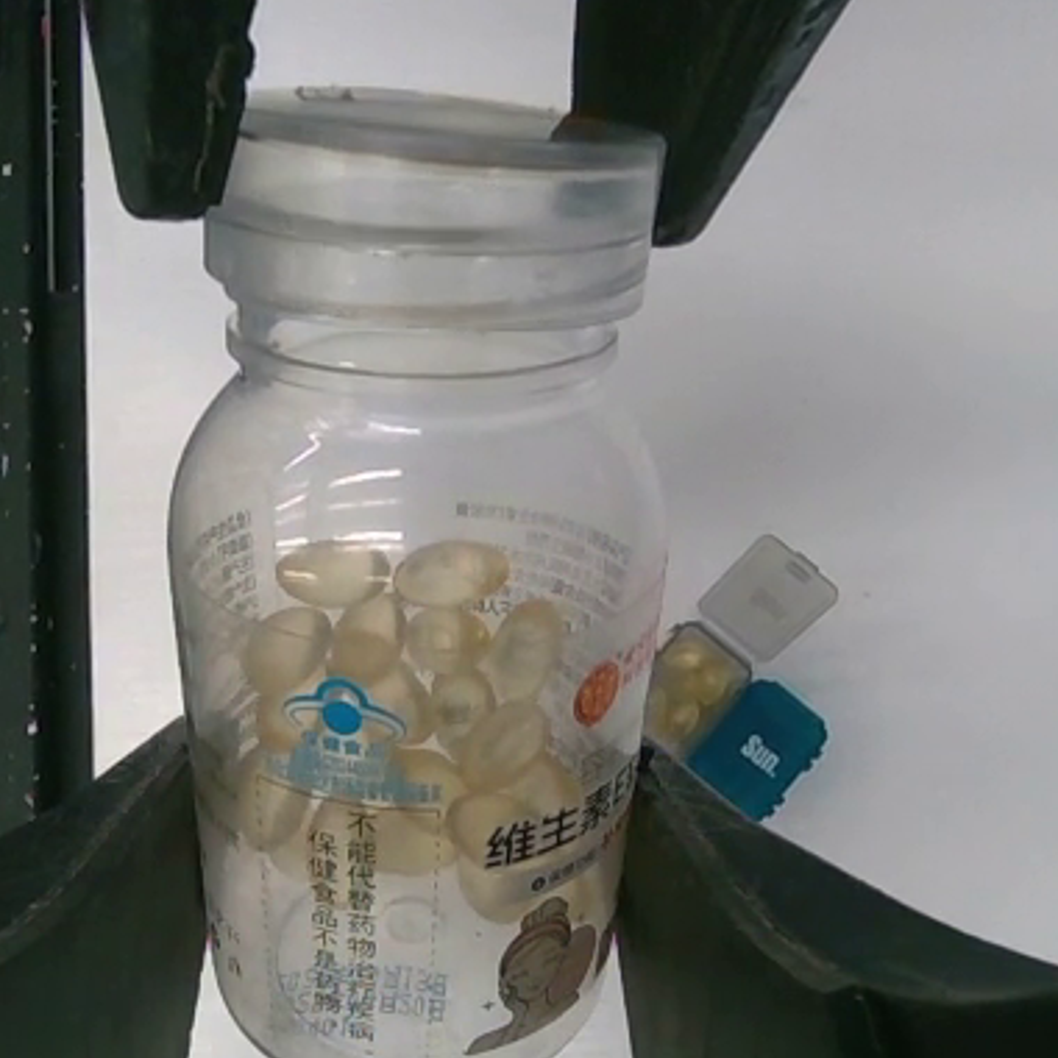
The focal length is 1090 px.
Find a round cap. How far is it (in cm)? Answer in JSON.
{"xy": [402, 210], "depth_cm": 8.3}
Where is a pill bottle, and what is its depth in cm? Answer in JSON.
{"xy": [419, 510], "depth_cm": 9.4}
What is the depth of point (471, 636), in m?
0.097
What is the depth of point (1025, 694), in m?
0.347
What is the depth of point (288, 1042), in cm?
11.9
